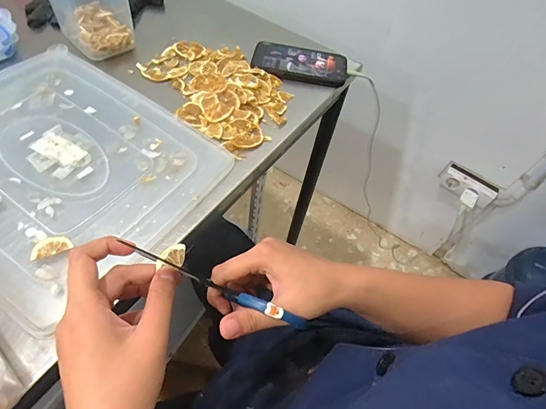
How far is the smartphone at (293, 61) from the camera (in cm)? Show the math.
Edge pixels: (252, 57), (348, 73)
Physical size parallel to the image plane ≈ 15.8 cm
Size in pixels = √((348 - 252)² + (73 - 57)²) = 97 px
Focal length ≈ 360 px
Depth = focal length × physical size / size in pixels = 360 × 15.8 / 97 = 58.6 cm
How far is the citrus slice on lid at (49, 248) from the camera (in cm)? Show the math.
Edge pixels: (29, 259), (74, 244)
Physical size parallel to the image plane ≈ 4.7 cm
Size in pixels = √((74 - 29)² + (259 - 244)²) = 47 px
Depth = focal length × physical size / size in pixels = 360 × 4.7 / 47 = 36.0 cm
